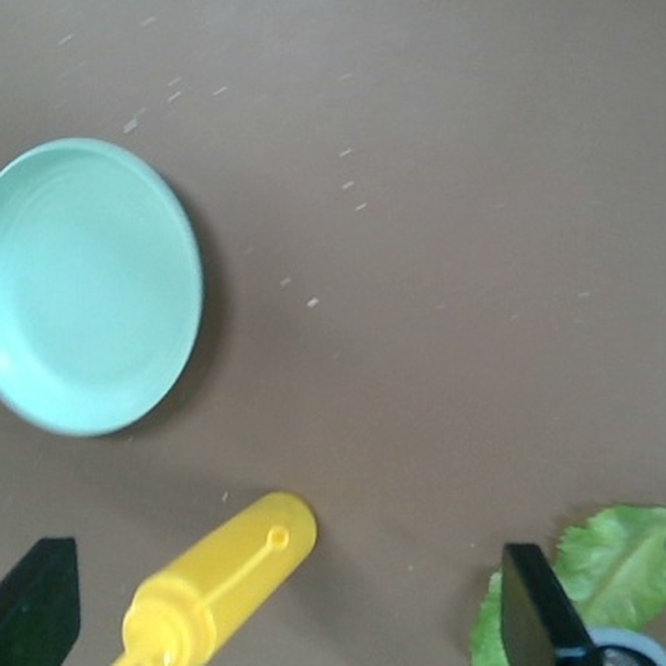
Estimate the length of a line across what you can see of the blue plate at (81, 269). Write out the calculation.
True size ~ 20.1 cm
Edges: (79, 138), (79, 435)
Apparent size = 435 - 138 = 297 px
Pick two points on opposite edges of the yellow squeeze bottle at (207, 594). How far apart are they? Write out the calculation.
True size ~ 4.5 cm
Edges: (174, 562), (239, 624)
Apparent size = sqrt((239 - 174)**2 + (624 - 562)**2) = 90 px
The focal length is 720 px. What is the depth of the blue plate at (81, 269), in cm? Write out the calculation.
Depth = focal length * true size / apparent size = 720 * 20.1 / 297 = 48.7 cm
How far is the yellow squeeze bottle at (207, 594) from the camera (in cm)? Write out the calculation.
Depth = focal length * true size / apparent size = 720 * 4.5 / 90 = 36.0 cm
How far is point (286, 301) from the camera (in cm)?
46.6
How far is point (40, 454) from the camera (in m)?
0.538
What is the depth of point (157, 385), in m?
0.479
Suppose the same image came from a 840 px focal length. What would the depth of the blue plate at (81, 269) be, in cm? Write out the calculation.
Depth = focal length * true size / apparent size = 840 * 20.1 / 297 = 56.8 cm
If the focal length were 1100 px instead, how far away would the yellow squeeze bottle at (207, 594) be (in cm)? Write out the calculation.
Depth = focal length * true size / apparent size = 1100 * 4.5 / 90 = 55.0 cm
